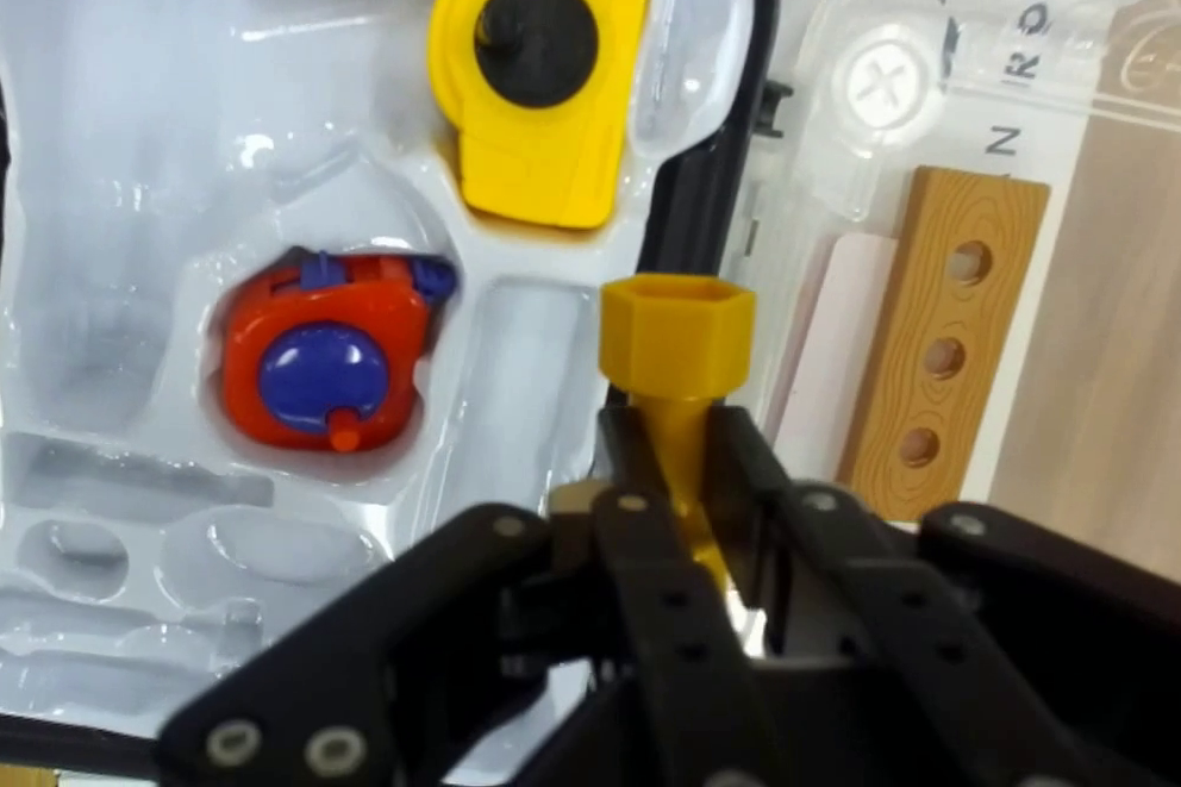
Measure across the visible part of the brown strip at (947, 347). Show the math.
True size ≈ 3.8 cm
Endpoints: (877, 330), (998, 360)
Size in pixels = √((998 − 877)² + (360 − 330)²) = 125 px
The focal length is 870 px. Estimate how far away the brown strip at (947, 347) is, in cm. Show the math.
Depth = focal length × true size ÷ size in pixels = 870 × 3.8 ÷ 125 = 26.4 cm
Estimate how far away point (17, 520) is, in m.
0.241
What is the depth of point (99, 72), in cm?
21.9
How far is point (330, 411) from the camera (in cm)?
23.0
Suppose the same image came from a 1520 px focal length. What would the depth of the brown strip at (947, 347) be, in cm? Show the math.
Depth = focal length × true size ÷ size in pixels = 1520 × 3.8 ÷ 125 = 46.2 cm
